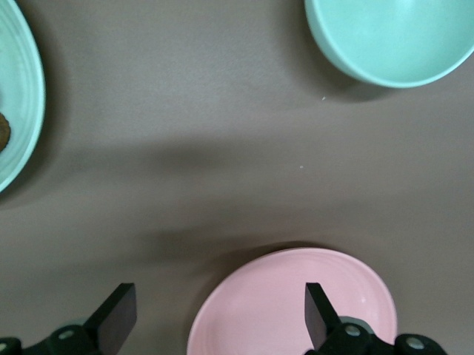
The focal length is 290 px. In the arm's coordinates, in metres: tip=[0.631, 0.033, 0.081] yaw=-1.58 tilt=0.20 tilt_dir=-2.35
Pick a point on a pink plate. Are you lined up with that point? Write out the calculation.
Pink plate: at (252, 316)
Where the gripper would land: (212, 228)
Gap right in the image ≈ 0.035 m
Gap up in the image ≈ -0.091 m
Image right, in the arm's axes = (cos(yaw), sin(yaw)) = (cos(-1.58), sin(-1.58)) = (-0.009, -1.000)
Image up, in the arm's axes = (-sin(yaw), cos(yaw)) = (1.000, -0.009)
Move = gap right × image right + gap up × image up = 0.035 × (-0.009, -1.000) + (-0.091) × (1.000, -0.009) = (-0.091, -0.034) m
Target = tip + move = (0.631, 0.033) + (-0.091, -0.034) = (0.540, -0.001) m
Distance to move = √((-0.091)² + (-0.034)²) = 0.097 m
Lined up (within 0.02 m)? 0.097 ≥ 0.02, so no
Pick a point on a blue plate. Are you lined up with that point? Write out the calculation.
Blue plate: at (22, 75)
Where the gripper would land: (212, 228)
Gap right in the image ≈ -0.127 m
Gap up in the image ≈ 0.127 m
Image right, in the arm's axes = (cos(yaw), sin(yaw)) = (cos(-1.58), sin(-1.58)) = (-0.009, -1.000)
Image up, in the arm's axes = (-sin(yaw), cos(yaw)) = (1.000, -0.009)
Move = gap right × image right + gap up × image up = -0.127 × (-0.009, -1.000) + 0.127 × (1.000, -0.009) = (0.128, 0.126) m
Target = tip + move = (0.631, 0.033) + (0.128, 0.126) = (0.759, 0.159) m
Distance to move = √(0.128² + 0.126²) = 0.180 m
Lined up (within 0.02 m)? 0.180 ≥ 0.02, so no
